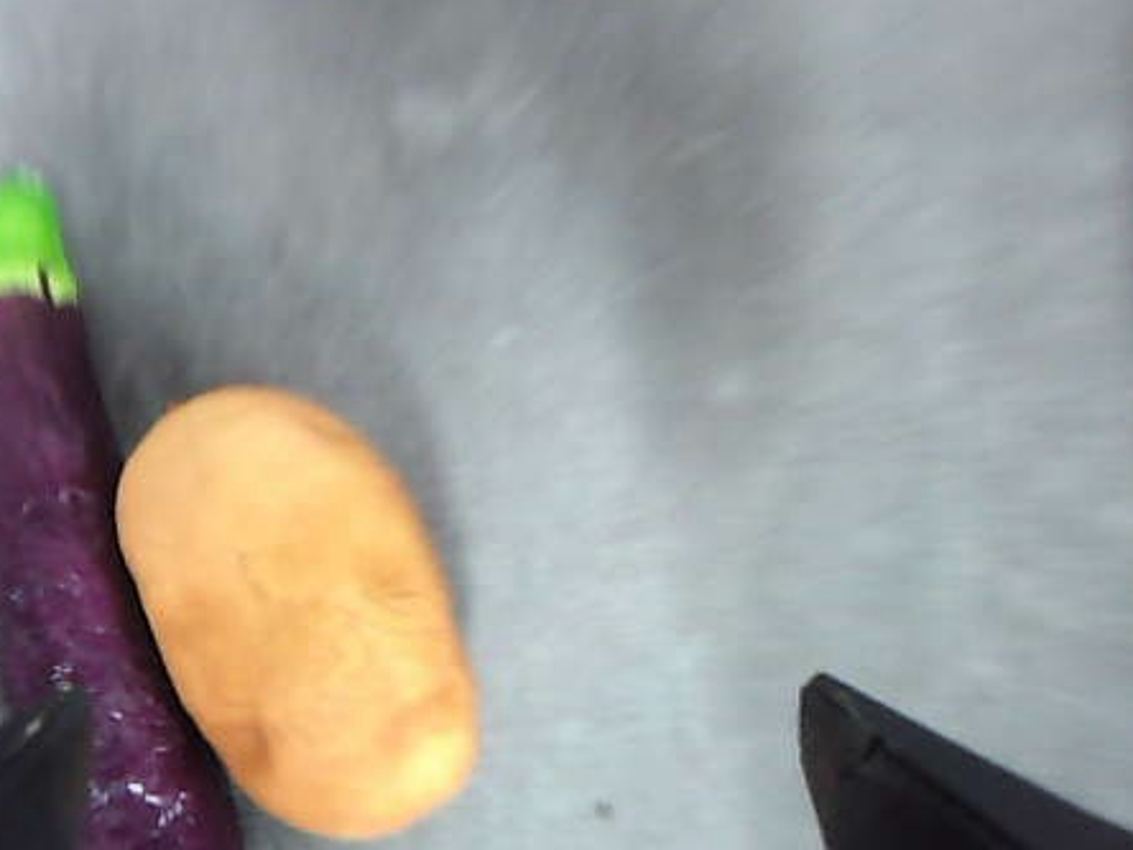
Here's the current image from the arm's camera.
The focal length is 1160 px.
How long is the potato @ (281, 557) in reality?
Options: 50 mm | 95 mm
95 mm
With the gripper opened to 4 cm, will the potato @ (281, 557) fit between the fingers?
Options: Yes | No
No
